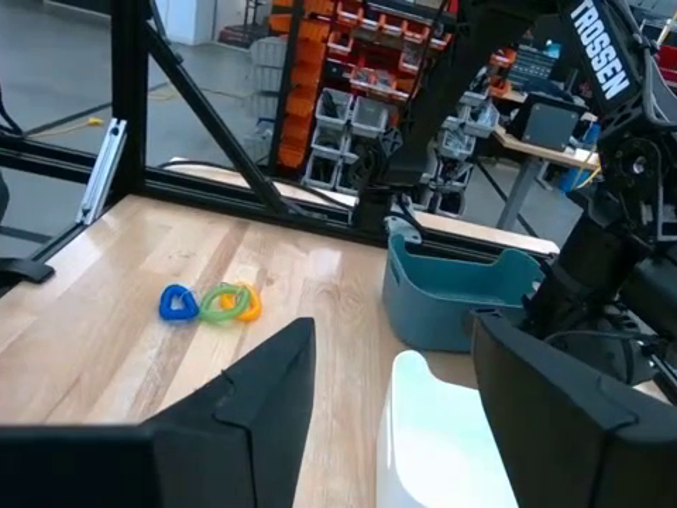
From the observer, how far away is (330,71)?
92.00 inches

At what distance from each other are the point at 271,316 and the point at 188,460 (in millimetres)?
465

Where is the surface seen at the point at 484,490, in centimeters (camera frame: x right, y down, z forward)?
(11.8, 19.1, 36.2)

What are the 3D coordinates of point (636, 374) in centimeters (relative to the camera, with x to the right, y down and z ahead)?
(24.4, 9.9, 36.4)

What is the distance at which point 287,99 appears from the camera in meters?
2.536

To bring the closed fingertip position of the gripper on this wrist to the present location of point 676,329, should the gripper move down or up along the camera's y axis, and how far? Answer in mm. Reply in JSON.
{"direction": "down", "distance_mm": 33}

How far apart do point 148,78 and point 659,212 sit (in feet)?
2.017

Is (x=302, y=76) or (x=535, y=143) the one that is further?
(x=302, y=76)

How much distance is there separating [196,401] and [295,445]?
2.6cm

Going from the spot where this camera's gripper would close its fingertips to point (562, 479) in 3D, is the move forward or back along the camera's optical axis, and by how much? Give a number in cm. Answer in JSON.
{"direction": "back", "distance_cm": 4.0}

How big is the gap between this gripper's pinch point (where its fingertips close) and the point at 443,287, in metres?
0.530

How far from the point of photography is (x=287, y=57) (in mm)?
2436

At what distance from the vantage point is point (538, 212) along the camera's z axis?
138.33 inches

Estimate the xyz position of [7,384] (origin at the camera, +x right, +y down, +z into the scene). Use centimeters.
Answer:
(-25.9, 10.2, 35.7)

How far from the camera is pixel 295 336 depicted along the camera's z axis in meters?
0.093

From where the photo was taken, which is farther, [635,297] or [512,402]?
[635,297]

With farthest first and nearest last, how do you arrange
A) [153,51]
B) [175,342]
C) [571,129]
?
[571,129], [153,51], [175,342]

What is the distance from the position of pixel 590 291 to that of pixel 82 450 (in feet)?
1.326

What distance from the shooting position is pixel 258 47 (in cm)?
256.6

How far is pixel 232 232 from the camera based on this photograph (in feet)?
2.111

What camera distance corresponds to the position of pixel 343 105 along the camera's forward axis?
7.426 ft

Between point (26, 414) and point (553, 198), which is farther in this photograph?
point (553, 198)

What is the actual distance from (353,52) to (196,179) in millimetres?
1786

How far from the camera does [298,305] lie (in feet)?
1.735

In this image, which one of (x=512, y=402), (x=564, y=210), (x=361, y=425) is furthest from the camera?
(x=564, y=210)

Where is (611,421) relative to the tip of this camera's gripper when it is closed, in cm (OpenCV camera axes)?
(2.3, 0.3, -5.0)

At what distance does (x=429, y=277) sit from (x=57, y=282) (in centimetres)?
43.8
